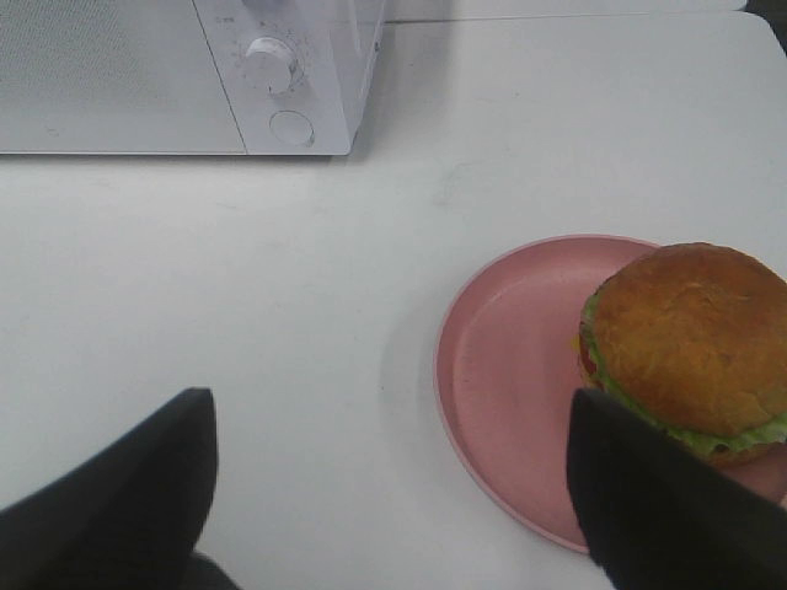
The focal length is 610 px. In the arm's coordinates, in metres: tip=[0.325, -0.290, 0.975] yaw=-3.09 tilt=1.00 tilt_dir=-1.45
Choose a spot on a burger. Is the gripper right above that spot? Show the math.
Burger: at (688, 343)
Spot straight below the gripper: below the picture
Error right in the picture ≈ 0.124 m
Error up in the picture ≈ 0.094 m
Picture right, in the arm's axes = (cos(yaw), sin(yaw)) = (cos(-3.09), sin(-3.09)) = (-0.999, -0.052)
Picture up, in the arm's axes = (-sin(yaw), cos(yaw)) = (0.052, -0.999)
Move = error right · picture right + error up · picture up = 0.124 · (-0.999, -0.052) + 0.094 · (0.052, -0.999) = (-0.119, -0.100) m
New position = tip + move = (0.325, -0.290) + (-0.119, -0.100) = (0.206, -0.390) m
Length of the move = √((-0.119)² + (-0.100)²) = 0.155 m
Lined up (within 0.02 m)? 0.155 ≥ 0.02, so no
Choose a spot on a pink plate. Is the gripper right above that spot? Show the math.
Pink plate: at (498, 370)
Spot straight below the gripper: below the picture
Error right in the picture ≈ 0.050 m
Error up in the picture ≈ 0.136 m
Picture right, in the arm's axes = (cos(yaw), sin(yaw)) = (cos(-3.09), sin(-3.09)) = (-0.999, -0.052)
Picture up, in the arm's axes = (-sin(yaw), cos(yaw)) = (0.052, -0.999)
Move = error right · picture right + error up · picture up = 0.050 · (-0.999, -0.052) + 0.136 · (0.052, -0.999) = (-0.043, -0.138) m
New position = tip + move = (0.325, -0.290) + (-0.043, -0.138) = (0.282, -0.428) m
Length of the move = √((-0.043)² + (-0.138)²) = 0.145 m
Lined up (within 0.02 m)? 0.145 ≥ 0.02, so no
